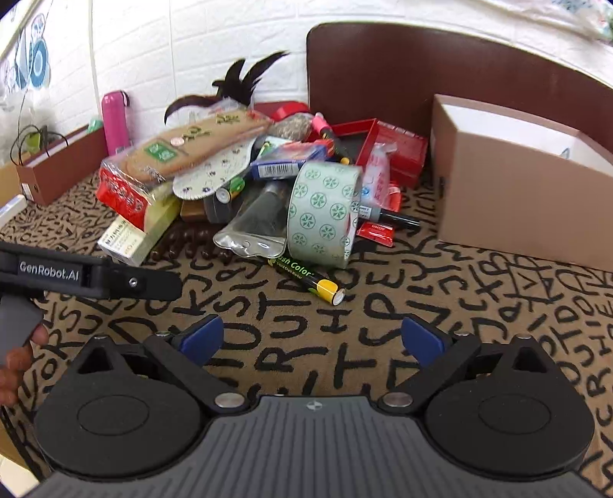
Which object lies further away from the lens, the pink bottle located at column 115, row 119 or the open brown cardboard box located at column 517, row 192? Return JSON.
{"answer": "pink bottle"}
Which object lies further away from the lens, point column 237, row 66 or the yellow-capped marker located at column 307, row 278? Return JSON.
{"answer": "point column 237, row 66"}
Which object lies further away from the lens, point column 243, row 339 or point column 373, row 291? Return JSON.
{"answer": "point column 373, row 291"}
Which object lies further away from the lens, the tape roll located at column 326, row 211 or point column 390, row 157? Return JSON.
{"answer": "point column 390, row 157"}
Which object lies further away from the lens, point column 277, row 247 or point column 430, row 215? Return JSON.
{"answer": "point column 430, row 215"}
